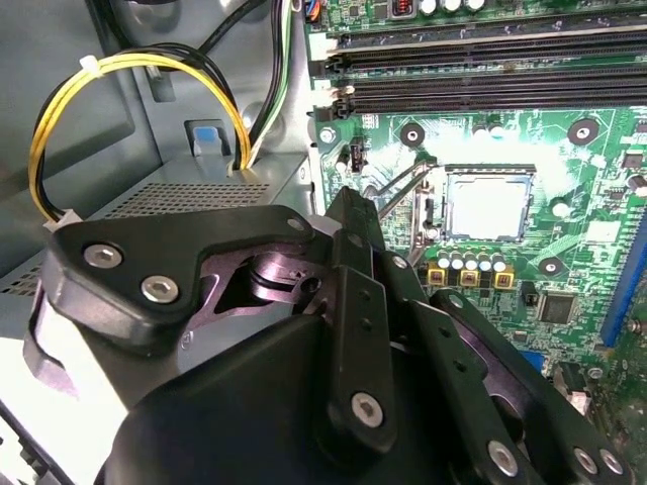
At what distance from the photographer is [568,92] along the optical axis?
0.167 meters

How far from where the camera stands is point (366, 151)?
8.19 inches

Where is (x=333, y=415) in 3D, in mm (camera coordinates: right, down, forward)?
(2, 27, 61)

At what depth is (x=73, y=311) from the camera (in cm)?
7.0

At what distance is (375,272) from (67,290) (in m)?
0.083

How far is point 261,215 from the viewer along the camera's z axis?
0.357 ft

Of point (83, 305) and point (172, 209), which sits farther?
point (172, 209)

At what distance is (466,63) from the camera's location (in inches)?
6.71

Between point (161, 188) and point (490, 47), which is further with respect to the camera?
point (161, 188)

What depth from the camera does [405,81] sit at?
180 millimetres

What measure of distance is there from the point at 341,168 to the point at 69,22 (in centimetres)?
14.7

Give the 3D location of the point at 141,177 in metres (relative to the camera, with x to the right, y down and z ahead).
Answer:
(-0.111, -0.039, 0.244)

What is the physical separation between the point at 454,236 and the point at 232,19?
15.9 centimetres

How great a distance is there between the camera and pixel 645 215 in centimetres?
18.9

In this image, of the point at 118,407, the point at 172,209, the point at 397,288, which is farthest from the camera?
the point at 172,209

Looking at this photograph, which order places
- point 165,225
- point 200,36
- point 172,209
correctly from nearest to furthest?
point 165,225, point 172,209, point 200,36

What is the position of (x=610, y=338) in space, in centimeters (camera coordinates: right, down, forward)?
(16.2, 5.6, 22.3)

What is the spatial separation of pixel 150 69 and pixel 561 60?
20.4 centimetres

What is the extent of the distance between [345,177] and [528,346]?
159mm

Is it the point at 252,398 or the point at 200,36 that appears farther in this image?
the point at 200,36

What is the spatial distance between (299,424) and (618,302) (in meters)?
0.222

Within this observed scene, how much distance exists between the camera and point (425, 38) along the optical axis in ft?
0.502

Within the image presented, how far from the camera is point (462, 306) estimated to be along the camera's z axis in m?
0.122
